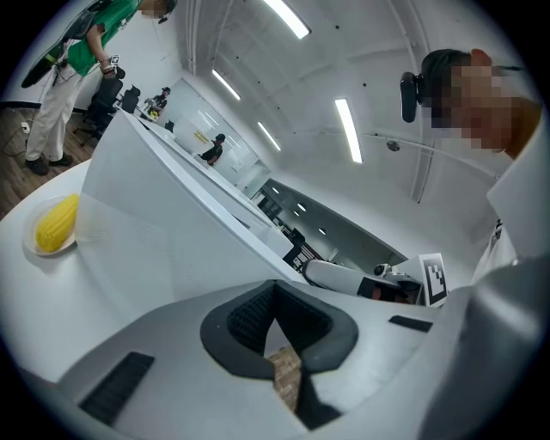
Input: How far does the spot at <328, 192> lie from the point of view of this shot in m? Tell me briefly.
Output: The depth of the spot at <328, 192> is 3.70 meters.
Input: I want to know how far the spot at <233, 157> is from the camera. (Unit: m) Tell me briefly.
Output: The estimated depth of the spot at <233, 157> from the camera is 4.76 meters.
Input: Would the spot at <314, 163> be more than 2 meters from the camera in this shot? Answer yes or no.
Output: Yes
Input: Judging by depth only, is the spot at <346, 285> nearer to the viewer than the spot at <265, 176>? Answer yes or no.
Output: Yes
Input: what depth is the spot at <231, 105> at
(Unit: m) Tell me briefly.
Output: The spot at <231, 105> lies at roughly 3.81 meters from the camera.
Input: depth of the spot at <271, 211>
(Unit: m) Tell me briefly.
Output: The spot at <271, 211> lies at roughly 6.11 meters from the camera.
